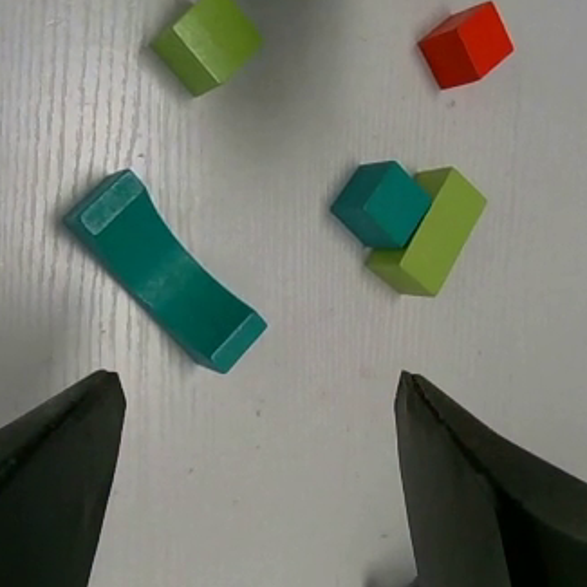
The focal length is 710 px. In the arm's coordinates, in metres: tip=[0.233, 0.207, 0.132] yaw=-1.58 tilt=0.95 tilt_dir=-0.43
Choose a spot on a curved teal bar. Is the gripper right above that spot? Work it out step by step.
Curved teal bar: at (116, 221)
Where the gripper would land: (103, 341)
Error right in the image ≈ -0.001 m
Error up in the image ≈ 0.041 m
Image right, in the arm's axes = (cos(yaw), sin(yaw)) = (cos(-1.58), sin(-1.58)) = (-0.009, -1.000)
Image up, in the arm's axes = (-sin(yaw), cos(yaw)) = (1.000, -0.009)
Move = error right * image right + error up * image up = -0.001 * (-0.009, -1.000) + 0.041 * (1.000, -0.009) = (0.041, 0.001) m
New position = tip + move = (0.233, 0.207) + (0.041, 0.001) = (0.274, 0.208) m
Length of the move = sqrt(0.041^2 + 0.001^2) = 0.041 m
Lined up (within 0.02 m)? 0.041 >= 0.02, so no
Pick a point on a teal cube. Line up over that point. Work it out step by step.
Teal cube: at (382, 203)
Where the gripper would land: (103, 341)
Error right in the image ≈ 0.103 m
Error up in the image ≈ 0.053 m
Image right, in the arm's axes = (cos(yaw), sin(yaw)) = (cos(-1.58), sin(-1.58)) = (-0.009, -1.000)
Image up, in the arm's axes = (-sin(yaw), cos(yaw)) = (1.000, -0.009)
Move = error right * image right + error up * image up = 0.103 * (-0.009, -1.000) + 0.053 * (1.000, -0.009) = (0.052, -0.103) m
New position = tip + move = (0.233, 0.207) + (0.052, -0.103) = (0.285, 0.104) m
Length of the move = sqrt(0.052^2 + (-0.103)^2) = 0.115 m
Already lined up (within 0.02 m)? 0.115 >= 0.02, so no
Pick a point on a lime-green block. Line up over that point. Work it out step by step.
Lime-green block: at (418, 270)
Where the gripper would land: (103, 341)
Error right in the image ≈ 0.122 m
Error up in the image ≈ 0.027 m
Image right, in the arm's axes = (cos(yaw), sin(yaw)) = (cos(-1.58), sin(-1.58)) = (-0.009, -1.000)
Image up, in the arm's axes = (-sin(yaw), cos(yaw)) = (1.000, -0.009)
Move = error right * image right + error up * image up = 0.122 * (-0.009, -1.000) + 0.027 * (1.000, -0.009) = (0.026, -0.122) m
New position = tip + move = (0.233, 0.207) + (0.026, -0.122) = (0.259, 0.085) m
Length of the move = sqrt(0.026^2 + (-0.122)^2) = 0.125 m
Already lined up (within 0.02 m)? 0.125 >= 0.02, so no
